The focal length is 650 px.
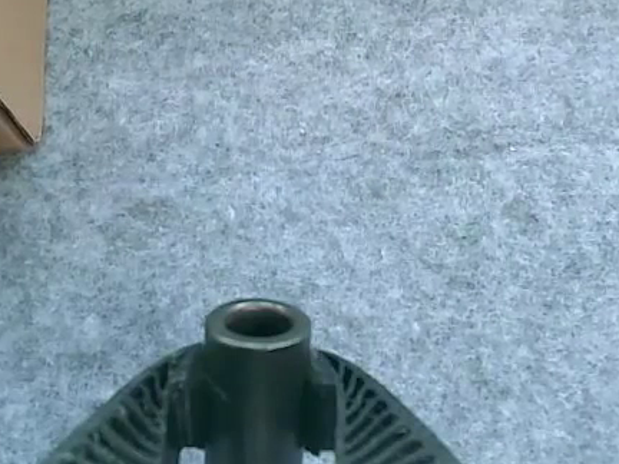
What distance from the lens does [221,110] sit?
20.2cm

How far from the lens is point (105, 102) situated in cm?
20.5

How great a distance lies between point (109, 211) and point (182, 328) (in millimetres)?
42

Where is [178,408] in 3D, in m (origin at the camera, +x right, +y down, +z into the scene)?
(-0.022, 0.029, 0.108)

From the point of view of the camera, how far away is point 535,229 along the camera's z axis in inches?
7.30

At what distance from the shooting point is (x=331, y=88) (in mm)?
203

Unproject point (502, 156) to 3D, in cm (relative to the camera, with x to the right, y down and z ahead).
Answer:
(5.7, -2.2, 19.4)

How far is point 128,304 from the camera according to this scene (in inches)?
7.14

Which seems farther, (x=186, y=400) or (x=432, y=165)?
(x=432, y=165)

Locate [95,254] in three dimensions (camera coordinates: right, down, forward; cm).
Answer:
(-6.1, 0.6, 18.7)

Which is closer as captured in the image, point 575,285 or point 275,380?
point 275,380

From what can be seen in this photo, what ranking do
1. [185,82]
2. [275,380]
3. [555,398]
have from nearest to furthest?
[275,380], [555,398], [185,82]

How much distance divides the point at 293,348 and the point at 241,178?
0.094 meters

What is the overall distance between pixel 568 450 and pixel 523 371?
21 millimetres

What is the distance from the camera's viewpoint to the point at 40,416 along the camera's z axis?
0.564 ft

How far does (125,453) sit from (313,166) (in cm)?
11.6

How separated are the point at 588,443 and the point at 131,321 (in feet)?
0.406

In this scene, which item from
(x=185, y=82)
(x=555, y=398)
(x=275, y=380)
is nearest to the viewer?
(x=275, y=380)

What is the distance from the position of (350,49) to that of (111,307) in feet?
0.354

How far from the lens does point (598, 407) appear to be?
0.550 feet

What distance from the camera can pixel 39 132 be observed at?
0.200 m

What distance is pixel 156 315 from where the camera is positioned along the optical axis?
0.180m

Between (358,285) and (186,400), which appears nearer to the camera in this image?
(186,400)
